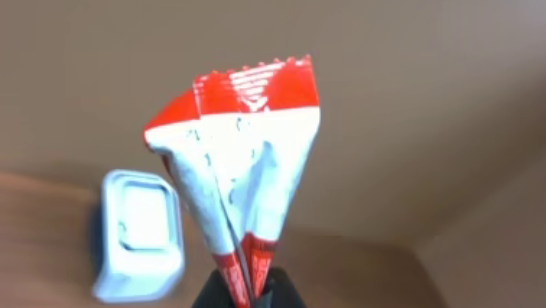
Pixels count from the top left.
The point at (512, 288) lies at roughly 0.903 m from the camera.
The photo places the point at (405, 68) at a depth of 0.615 m.
As the crow flies, the point at (512, 288) to the point at (231, 253) is 0.965 m.
A string stretched from the point at (240, 272) to the point at (395, 198) would measure 0.811 m.
Weighing the point at (395, 198) against the point at (101, 162) for camera distance, the nearer is the point at (101, 162).
Looking through the camera, the point at (425, 123) is about 0.715 m away.
